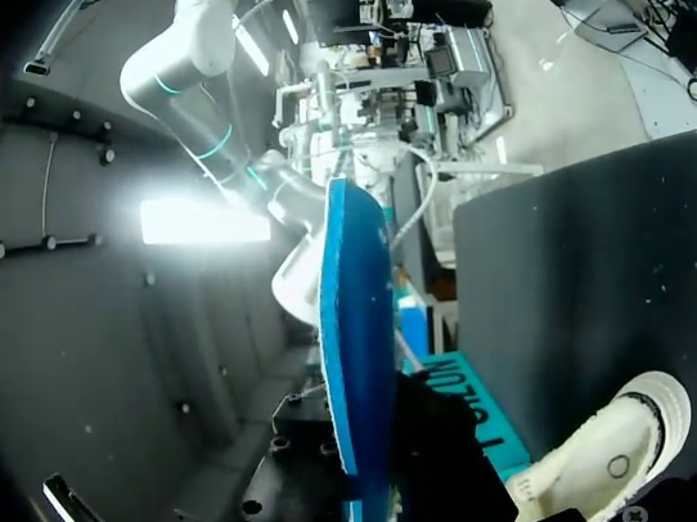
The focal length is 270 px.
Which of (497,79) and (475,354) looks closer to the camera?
(475,354)

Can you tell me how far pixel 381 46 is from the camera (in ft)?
5.28

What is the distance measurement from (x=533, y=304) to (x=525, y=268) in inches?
1.94

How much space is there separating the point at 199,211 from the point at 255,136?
2.82 metres

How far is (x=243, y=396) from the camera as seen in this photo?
357.3 cm

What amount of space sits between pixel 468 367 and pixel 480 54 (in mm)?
1789

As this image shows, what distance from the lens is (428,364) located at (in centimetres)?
59.6

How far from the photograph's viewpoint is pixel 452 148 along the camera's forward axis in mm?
2485

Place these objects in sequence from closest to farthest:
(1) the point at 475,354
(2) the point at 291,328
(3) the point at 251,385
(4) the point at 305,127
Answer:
(1) the point at 475,354 → (4) the point at 305,127 → (3) the point at 251,385 → (2) the point at 291,328

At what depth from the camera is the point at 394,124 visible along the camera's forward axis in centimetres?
334.4

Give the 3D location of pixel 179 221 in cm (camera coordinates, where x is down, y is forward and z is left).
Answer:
(-32.1, 182.1, 132.8)

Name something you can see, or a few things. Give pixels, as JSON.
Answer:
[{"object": "thin blue blade", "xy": [340, 347]}]

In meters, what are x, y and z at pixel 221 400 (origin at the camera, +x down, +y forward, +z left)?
(1.853, 3.071, 1.775)

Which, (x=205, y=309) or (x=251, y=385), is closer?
(x=205, y=309)

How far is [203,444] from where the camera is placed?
2.55 meters

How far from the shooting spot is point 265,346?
4.37m

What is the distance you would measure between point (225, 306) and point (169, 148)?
2.21 meters

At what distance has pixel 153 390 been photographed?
2058 millimetres
